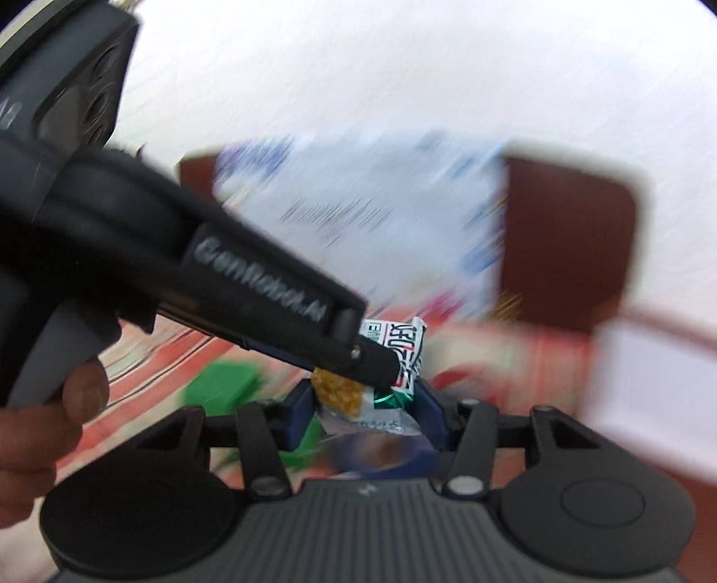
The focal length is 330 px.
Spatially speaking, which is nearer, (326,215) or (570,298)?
(570,298)

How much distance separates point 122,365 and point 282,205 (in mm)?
347

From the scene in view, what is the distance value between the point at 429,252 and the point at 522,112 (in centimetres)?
24.2

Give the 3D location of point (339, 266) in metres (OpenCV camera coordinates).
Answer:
(-0.043, -0.067, 0.518)

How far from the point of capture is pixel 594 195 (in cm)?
34.0

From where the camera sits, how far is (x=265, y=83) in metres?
0.477

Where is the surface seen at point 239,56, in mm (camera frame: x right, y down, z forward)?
(-244, -487, 471)

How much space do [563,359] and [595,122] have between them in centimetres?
32.0

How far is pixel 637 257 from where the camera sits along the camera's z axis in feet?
1.152

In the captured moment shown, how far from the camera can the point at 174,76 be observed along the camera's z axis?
54.1cm

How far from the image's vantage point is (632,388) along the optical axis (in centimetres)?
21.5

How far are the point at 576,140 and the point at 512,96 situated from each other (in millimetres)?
105

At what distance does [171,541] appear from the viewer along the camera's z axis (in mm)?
36

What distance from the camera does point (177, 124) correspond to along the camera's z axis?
1.910 feet

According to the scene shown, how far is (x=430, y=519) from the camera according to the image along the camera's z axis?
0.047 m

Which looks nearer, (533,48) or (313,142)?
(533,48)

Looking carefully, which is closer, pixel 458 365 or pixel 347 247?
pixel 458 365
